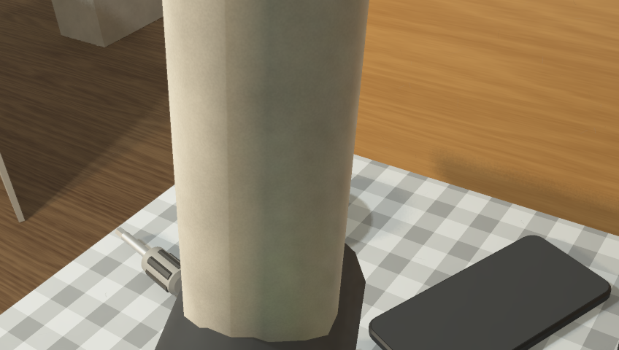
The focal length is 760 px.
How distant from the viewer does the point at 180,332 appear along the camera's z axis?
30.9 cm

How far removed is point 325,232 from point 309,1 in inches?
3.70

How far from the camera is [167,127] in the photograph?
219.9 cm

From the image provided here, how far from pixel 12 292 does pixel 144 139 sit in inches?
25.08

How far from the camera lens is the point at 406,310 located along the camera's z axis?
516mm

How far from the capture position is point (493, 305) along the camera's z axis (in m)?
0.514

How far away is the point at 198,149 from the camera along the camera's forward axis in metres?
0.252

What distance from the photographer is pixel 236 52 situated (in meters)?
0.224

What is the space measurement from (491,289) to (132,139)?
69.28 inches

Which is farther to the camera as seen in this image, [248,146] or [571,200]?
[571,200]

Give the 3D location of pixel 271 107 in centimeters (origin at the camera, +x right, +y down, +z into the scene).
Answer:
(-1.2, -2.1, 23.4)

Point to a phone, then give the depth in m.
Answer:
(496, 302), 0.515 m

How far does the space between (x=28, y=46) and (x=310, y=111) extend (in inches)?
108.08

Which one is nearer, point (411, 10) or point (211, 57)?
point (211, 57)

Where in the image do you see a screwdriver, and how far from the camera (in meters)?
[156, 263], 0.553 meters

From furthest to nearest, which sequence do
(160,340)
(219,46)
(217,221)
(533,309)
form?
(533,309), (160,340), (217,221), (219,46)

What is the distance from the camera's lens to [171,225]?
0.625m

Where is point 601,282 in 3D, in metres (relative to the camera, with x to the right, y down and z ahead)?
(0.202, 0.075, 0.524)

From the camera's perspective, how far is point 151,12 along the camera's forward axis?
282.3cm
